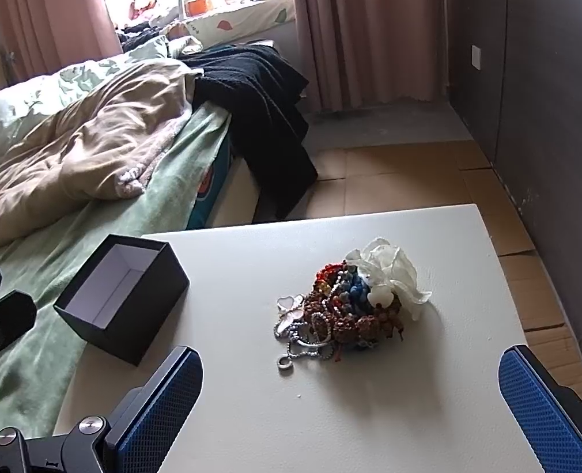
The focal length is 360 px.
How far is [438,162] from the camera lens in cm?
122.4

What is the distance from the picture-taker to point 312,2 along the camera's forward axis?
1307mm

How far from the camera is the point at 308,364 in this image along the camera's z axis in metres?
0.27

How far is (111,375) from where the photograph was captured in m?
0.30

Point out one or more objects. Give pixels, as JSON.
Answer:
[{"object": "box", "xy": [124, 298]}]

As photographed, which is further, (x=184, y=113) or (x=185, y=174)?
(x=184, y=113)

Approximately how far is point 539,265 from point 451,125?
88.0 cm

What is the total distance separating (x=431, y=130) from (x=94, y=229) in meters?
1.37

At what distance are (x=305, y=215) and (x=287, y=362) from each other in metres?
0.89

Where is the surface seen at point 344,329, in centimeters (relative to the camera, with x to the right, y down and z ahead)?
(3.8, 6.8, 25.1)

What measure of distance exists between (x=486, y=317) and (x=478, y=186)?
965mm

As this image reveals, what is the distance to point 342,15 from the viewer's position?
132.9 centimetres

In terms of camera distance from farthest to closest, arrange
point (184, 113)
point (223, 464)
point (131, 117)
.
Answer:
1. point (184, 113)
2. point (131, 117)
3. point (223, 464)

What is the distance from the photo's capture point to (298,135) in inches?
48.96

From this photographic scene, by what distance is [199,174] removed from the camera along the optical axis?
693 millimetres

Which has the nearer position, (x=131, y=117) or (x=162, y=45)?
(x=131, y=117)

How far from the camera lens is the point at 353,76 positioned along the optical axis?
59.76 inches

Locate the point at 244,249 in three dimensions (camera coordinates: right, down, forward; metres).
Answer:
(-0.053, 0.014, 0.400)
